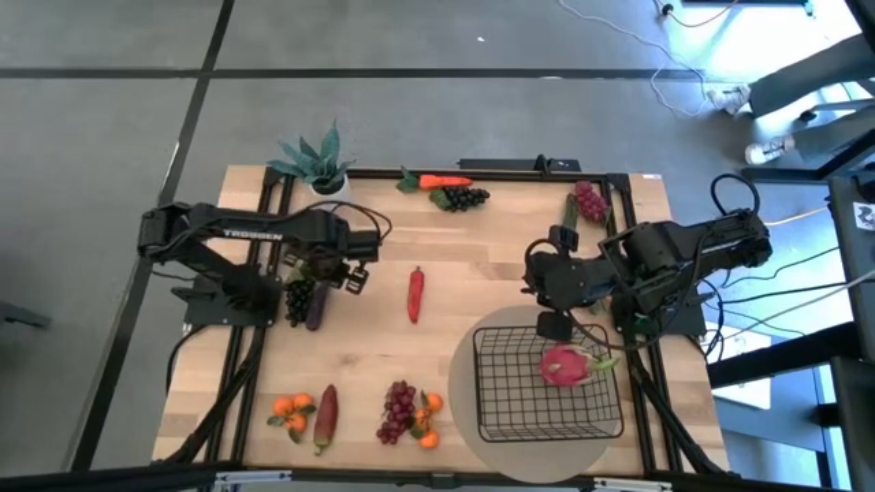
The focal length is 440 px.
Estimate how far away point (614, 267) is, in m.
0.57
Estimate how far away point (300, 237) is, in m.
0.73
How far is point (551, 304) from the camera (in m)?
0.68
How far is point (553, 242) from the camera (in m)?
0.70
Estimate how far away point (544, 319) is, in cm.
66.6
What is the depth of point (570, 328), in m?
0.68
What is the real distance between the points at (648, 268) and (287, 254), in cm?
67.9
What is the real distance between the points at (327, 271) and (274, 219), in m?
0.17
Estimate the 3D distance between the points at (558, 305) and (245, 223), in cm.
51.5
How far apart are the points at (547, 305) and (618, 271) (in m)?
0.15
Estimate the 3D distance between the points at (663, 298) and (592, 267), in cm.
43.1
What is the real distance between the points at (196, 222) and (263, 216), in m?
0.10
